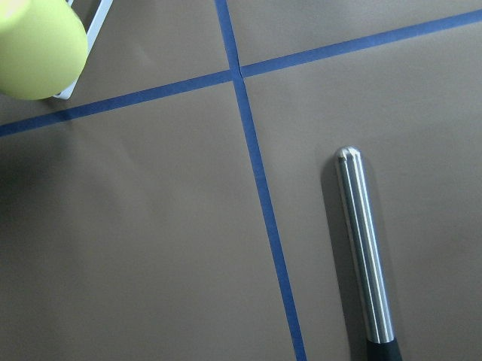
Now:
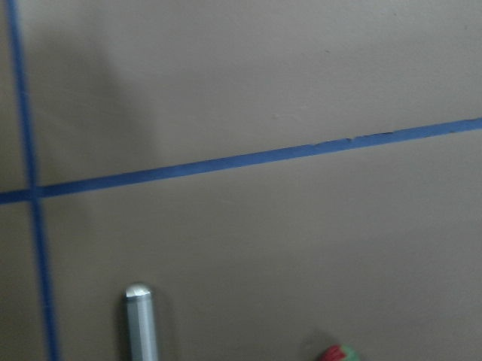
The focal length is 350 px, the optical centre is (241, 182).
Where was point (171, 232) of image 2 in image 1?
[367, 100]
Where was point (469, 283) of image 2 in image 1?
out of view
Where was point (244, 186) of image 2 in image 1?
[436, 52]
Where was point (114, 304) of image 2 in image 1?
[317, 171]
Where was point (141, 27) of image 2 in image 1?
out of view
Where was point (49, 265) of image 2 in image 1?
[256, 139]
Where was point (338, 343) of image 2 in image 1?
out of view
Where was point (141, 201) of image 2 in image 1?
[337, 74]
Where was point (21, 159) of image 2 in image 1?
[221, 40]
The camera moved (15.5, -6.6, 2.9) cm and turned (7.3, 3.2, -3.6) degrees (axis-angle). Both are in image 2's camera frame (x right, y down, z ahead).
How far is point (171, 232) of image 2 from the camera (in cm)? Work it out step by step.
Match in image 1: (367, 100)
Lens distortion: small
Corrected for the turn = (367, 100) rotated by (-7.3, -3.2, 3.6) degrees = (346, 154)
Shift in x = 346 - 171 = 175 px
Pixels from centre = 346 - 241 = 105 px
Depth = (focal length * move right - pixels from centre * move ahead) / shift = (350 * 15.5 - 105 * 2.9) / 175 = (5425 - 304.5) / 175 = 5120.5 / 175 = 29.3 cm
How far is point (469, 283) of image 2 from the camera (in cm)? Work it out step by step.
Match in image 1: out of view, so can't triangulate
Estimated depth: about 29.7 cm
